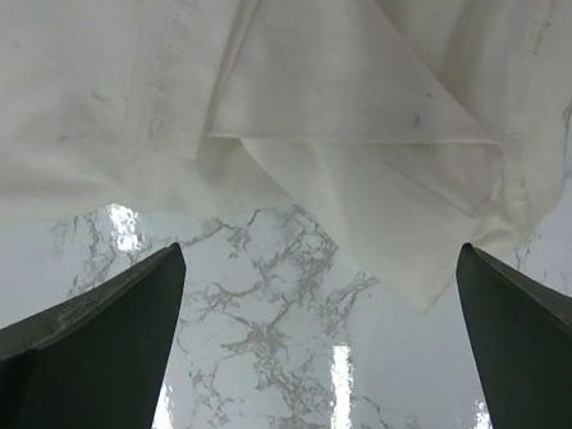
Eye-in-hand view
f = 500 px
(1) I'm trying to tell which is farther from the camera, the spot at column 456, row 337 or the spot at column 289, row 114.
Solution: the spot at column 456, row 337
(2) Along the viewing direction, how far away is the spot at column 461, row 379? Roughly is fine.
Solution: 0.29 m
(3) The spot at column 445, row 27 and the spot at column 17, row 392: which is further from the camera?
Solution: the spot at column 445, row 27
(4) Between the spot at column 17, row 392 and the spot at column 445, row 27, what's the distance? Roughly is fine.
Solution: 0.20 m
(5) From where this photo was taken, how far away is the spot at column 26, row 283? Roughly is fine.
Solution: 0.26 m
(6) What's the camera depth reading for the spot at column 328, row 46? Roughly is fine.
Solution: 0.19 m
